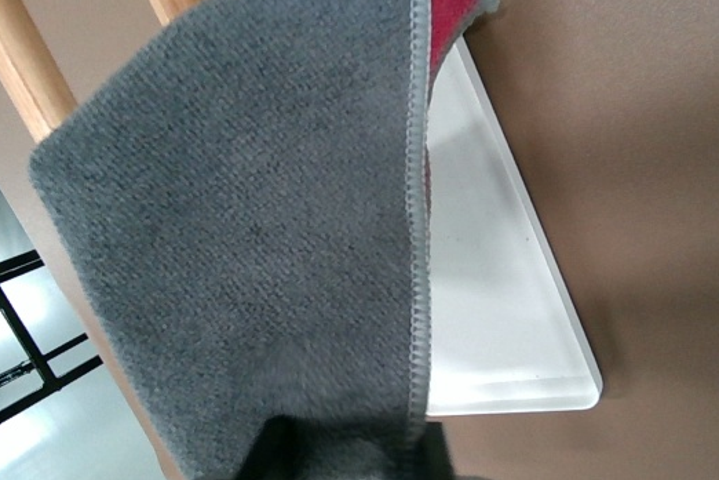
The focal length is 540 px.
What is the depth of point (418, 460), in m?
0.14
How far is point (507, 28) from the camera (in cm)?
19.8
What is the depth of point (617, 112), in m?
0.19
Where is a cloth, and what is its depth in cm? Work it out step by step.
Pixel: (245, 229)
Edge pixels: (29, 173), (427, 224)
Apparent size = sqrt((427 - 29)^2 + (224 - 173)^2) = 401 px
Actual size: about 11.1 cm
Depth = focal length * actual size / apparent size = 540 * 11.1 / 401 = 14.9 cm
